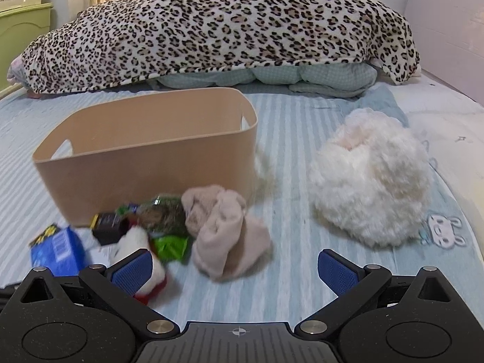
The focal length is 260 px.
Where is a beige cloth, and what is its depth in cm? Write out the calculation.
Location: (233, 238)
Edge pixels: (197, 266), (248, 215)
Size in the image = sqrt((248 - 197)^2 + (266 - 215)^2) = 72 px
True size: about 7.2 cm
Distance = focal length * true size / size in the image = 260 * 7.2 / 72 = 26.0 cm
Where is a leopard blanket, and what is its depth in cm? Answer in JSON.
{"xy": [206, 20], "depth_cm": 60.0}
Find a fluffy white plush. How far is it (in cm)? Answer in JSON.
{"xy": [370, 175], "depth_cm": 27.0}
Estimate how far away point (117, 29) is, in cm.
64.1
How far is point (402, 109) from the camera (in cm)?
55.5
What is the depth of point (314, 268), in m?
0.27
